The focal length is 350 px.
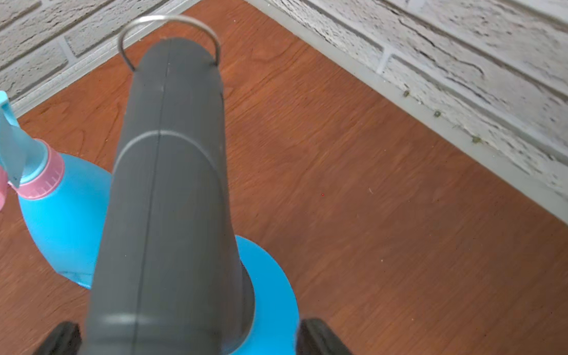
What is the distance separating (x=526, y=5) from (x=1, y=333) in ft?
1.600

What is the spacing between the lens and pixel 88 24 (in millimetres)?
424

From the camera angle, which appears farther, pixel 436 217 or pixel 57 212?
pixel 436 217

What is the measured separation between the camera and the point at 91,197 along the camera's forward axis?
0.208 meters

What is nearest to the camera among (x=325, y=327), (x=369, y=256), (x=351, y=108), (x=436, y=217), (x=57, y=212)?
(x=325, y=327)

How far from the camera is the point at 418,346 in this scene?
0.301 meters

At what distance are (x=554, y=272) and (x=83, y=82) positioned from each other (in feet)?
1.596

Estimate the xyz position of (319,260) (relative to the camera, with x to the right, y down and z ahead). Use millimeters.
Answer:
(25, 65, 319)

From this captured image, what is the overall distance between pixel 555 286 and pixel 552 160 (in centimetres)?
10.4

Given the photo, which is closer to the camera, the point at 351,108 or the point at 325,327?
the point at 325,327

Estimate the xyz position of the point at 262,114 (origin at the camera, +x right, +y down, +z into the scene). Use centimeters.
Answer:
(-2.6, -6.5, 38.2)

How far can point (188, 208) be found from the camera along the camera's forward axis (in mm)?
70

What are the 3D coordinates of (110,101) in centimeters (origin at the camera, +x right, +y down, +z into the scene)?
(-20.9, -8.5, 37.4)

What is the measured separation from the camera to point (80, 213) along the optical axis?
7.98 inches

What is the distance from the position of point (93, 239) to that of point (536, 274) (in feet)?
1.118

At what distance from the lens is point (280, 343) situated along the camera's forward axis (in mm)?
195

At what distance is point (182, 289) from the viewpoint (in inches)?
2.43

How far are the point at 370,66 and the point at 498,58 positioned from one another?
0.425 feet

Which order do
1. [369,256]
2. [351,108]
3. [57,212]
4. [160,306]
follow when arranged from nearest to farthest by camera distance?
1. [160,306]
2. [57,212]
3. [369,256]
4. [351,108]

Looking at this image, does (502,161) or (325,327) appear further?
(502,161)

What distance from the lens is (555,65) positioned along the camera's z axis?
1.061ft

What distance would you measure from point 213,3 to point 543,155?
38.9 cm

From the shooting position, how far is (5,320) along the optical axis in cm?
26.1
